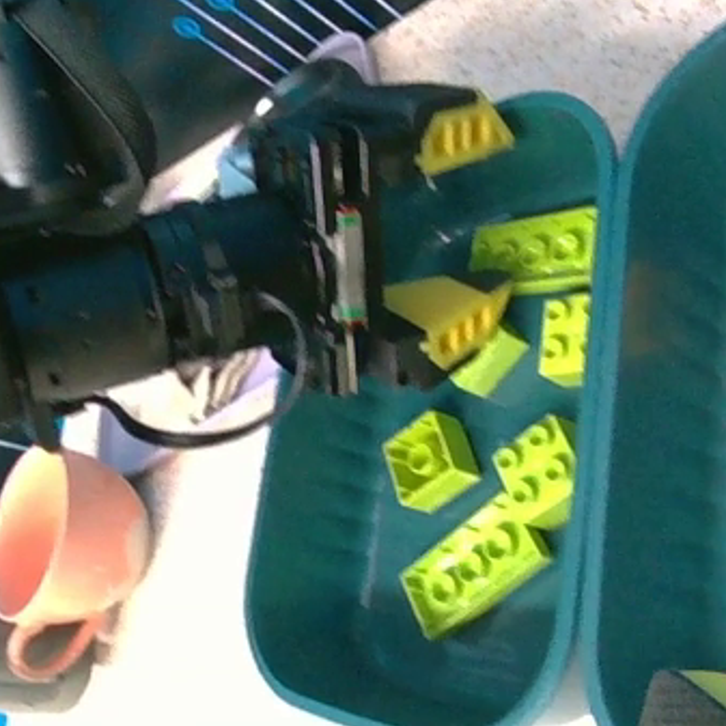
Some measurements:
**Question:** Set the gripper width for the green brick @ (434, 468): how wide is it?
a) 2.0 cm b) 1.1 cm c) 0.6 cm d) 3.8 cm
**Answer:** d) 3.8 cm

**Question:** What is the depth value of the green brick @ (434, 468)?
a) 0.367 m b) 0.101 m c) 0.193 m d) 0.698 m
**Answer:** a) 0.367 m

